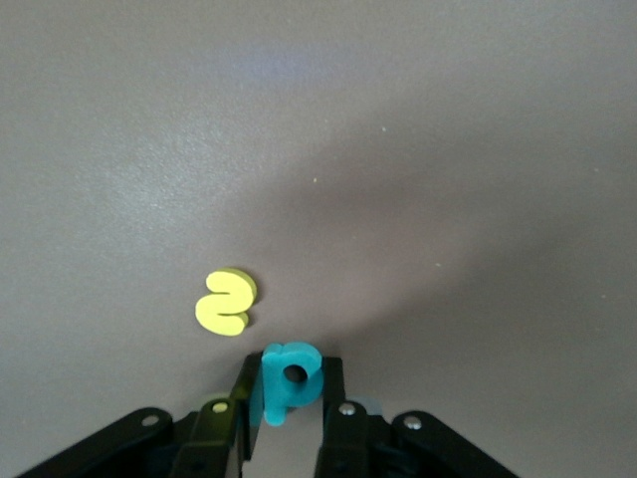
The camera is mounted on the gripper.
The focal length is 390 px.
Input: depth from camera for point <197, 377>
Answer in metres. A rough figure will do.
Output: about 0.16 metres
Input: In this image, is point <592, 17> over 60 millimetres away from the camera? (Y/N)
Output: Y
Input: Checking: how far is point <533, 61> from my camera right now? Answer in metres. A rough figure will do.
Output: about 0.14 metres
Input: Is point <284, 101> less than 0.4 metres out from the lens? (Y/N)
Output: Y
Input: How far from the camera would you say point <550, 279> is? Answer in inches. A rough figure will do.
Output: about 6 inches
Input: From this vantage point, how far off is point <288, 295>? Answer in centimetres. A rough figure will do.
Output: about 15 centimetres
